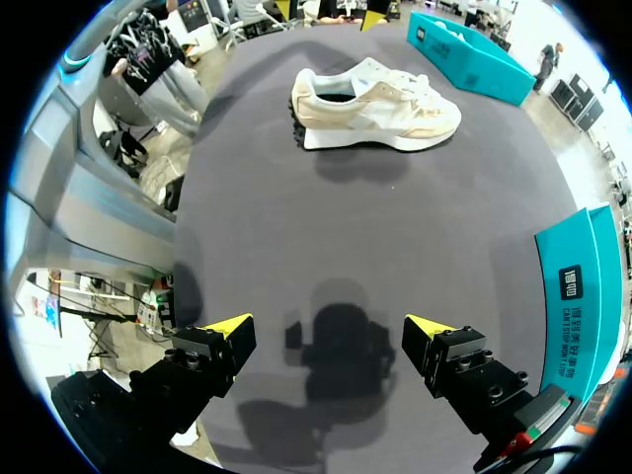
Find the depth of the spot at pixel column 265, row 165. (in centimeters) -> That's 30.7 cm.
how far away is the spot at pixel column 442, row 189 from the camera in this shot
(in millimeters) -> It's 279 mm away.
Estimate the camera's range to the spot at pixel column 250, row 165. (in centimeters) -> Its depth is about 31.0 cm.
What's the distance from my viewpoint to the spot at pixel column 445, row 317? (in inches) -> Somewhere near 9.1 in.
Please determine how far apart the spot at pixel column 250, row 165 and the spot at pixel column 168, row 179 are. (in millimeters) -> It comes to 1614 mm.
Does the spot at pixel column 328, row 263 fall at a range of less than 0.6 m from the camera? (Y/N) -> Y
